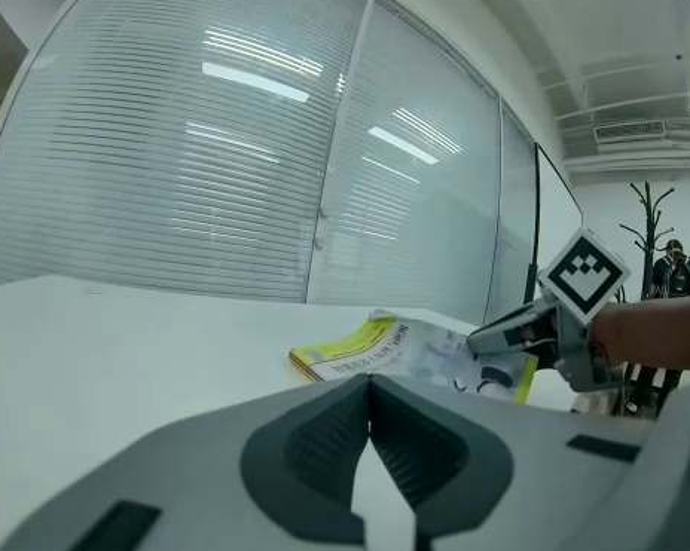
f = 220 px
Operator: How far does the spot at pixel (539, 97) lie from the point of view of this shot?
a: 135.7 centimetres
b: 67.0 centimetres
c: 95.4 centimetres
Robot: a
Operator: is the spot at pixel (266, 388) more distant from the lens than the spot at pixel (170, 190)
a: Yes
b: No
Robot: b
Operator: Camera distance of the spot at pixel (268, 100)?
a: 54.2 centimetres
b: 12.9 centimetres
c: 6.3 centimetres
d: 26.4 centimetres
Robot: a
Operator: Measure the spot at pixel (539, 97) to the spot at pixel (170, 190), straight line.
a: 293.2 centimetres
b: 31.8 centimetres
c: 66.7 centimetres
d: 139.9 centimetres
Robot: a
